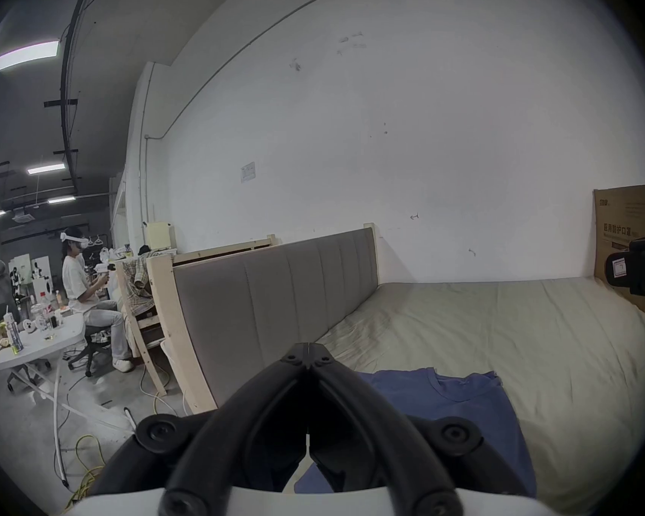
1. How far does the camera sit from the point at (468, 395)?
0.339 m
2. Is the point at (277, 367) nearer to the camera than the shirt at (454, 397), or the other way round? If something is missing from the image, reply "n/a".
The point at (277, 367)
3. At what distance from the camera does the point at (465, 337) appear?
0.561 m
